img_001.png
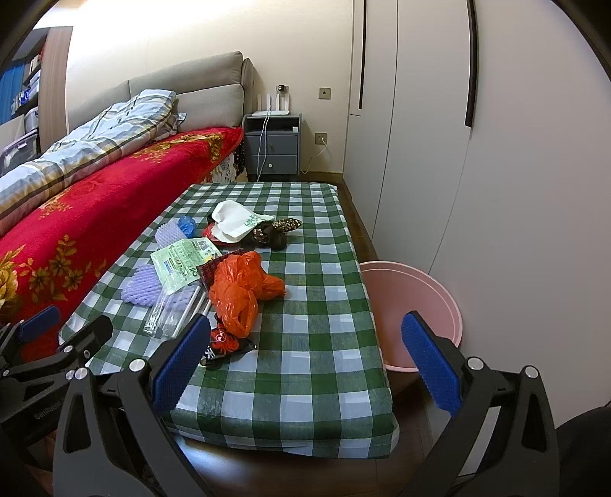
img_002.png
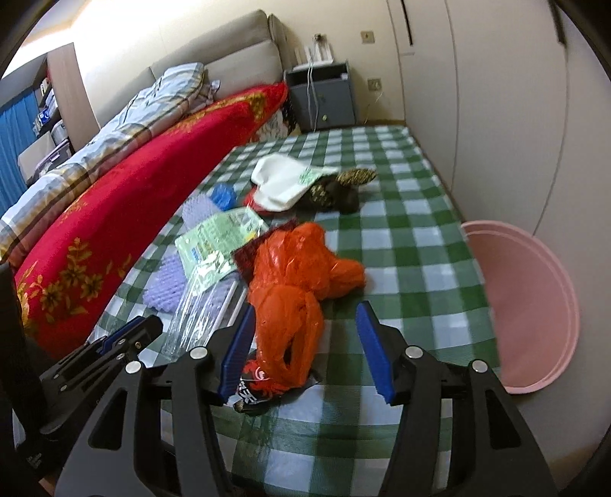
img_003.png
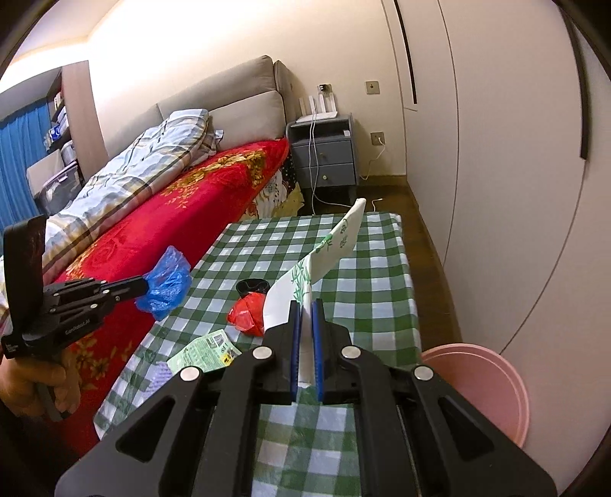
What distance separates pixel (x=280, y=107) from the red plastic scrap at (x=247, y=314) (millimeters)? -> 1196
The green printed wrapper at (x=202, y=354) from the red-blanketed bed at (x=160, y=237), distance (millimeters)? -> 309
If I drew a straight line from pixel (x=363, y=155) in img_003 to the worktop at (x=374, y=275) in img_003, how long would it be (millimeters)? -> 1246
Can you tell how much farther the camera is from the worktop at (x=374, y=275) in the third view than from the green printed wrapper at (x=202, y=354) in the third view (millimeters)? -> 105
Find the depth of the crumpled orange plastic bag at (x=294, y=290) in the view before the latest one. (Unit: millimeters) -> 158
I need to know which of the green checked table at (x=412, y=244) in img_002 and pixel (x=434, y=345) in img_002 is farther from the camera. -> green checked table at (x=412, y=244) in img_002
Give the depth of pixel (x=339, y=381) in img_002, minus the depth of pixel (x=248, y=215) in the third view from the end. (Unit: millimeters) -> -283
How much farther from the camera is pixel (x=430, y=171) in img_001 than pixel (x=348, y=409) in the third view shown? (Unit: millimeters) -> 241
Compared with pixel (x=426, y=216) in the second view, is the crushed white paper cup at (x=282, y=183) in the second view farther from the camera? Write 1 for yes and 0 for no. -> 1
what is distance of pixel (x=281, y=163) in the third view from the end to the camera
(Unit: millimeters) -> 1316
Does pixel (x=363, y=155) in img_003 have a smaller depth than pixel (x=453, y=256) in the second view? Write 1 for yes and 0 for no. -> 0
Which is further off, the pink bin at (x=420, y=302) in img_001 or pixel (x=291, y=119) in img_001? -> pixel (x=291, y=119) in img_001
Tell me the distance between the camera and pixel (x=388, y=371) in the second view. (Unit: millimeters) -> 70
